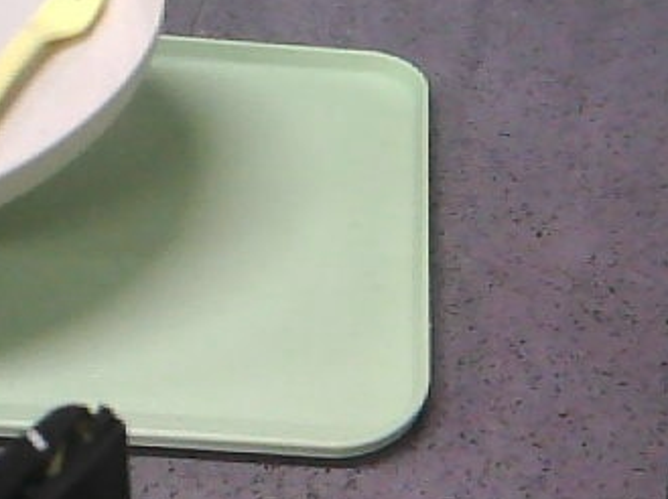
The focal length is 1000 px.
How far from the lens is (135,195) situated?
0.45m

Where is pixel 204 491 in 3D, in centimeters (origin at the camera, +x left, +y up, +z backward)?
(4.3, -8.0, -33.8)

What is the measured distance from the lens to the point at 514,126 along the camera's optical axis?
1.653 feet

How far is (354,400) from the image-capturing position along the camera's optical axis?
14.37 inches

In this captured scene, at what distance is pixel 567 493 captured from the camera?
340 millimetres

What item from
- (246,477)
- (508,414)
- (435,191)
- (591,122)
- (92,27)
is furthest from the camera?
(591,122)

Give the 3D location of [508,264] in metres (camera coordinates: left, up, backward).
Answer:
(-0.075, -0.007, -0.426)

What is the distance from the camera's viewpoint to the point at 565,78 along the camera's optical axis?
1.775 feet

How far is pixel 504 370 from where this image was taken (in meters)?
0.38

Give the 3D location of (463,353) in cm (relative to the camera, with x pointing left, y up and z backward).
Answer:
(-5.0, -4.0, -38.6)

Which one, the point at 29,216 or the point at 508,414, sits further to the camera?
the point at 29,216

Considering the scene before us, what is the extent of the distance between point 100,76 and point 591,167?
0.23 m

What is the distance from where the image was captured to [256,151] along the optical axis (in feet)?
1.56

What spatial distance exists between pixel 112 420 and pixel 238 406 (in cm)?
25.1

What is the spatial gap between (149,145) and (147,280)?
0.306 ft

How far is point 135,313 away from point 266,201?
0.09 m

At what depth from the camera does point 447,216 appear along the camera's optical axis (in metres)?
0.45

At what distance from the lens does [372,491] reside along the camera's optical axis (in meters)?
0.34

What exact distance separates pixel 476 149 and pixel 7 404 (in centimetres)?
24.7

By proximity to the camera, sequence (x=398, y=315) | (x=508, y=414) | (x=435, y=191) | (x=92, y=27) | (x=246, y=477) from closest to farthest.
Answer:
(x=246, y=477) < (x=508, y=414) < (x=398, y=315) < (x=92, y=27) < (x=435, y=191)

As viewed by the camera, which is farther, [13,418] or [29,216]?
[29,216]

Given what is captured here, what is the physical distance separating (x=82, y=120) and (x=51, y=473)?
0.896ft

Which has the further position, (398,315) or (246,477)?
(398,315)
